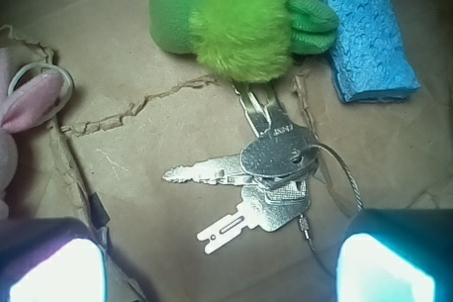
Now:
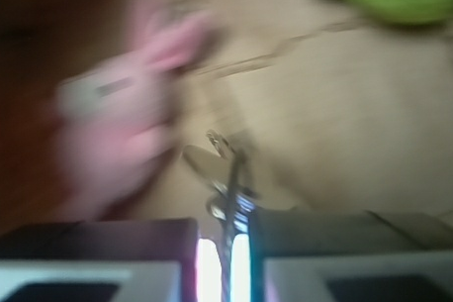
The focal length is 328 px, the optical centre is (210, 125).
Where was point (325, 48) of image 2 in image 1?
[180, 105]
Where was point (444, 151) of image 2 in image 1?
[297, 201]
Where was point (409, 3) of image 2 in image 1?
[241, 63]
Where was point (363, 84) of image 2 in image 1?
[217, 140]
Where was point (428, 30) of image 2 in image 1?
[274, 85]
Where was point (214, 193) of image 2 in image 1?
hidden
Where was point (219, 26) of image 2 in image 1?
[74, 84]
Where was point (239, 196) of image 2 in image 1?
hidden
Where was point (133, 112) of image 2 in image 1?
out of view
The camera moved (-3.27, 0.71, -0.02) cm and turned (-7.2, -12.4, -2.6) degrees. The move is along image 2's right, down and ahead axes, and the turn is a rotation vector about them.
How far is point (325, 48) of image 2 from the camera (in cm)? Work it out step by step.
Same point in image 1: (180, 105)
Lens distortion: small
Without the rotation = (180, 105) rotated by (7.2, 12.4, 2.6) degrees = (253, 63)
Parallax in x = 253 - 325 = -72 px
Pixels from centre = 253 - 210 = 43 px
Depth = (focal length · move right - pixels from centre · move ahead) / parallax = (328 · (-3.27) - 43 · (-0.02)) / (-72) = (-1072.56 - (-0.86)) / (-72) = -1071.7 / (-72) = 14.9 cm
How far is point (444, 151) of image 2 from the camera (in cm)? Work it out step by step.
Same point in image 1: (297, 201)
Lens distortion: too large to triangulate
Estimated depth ≈ 13.1 cm
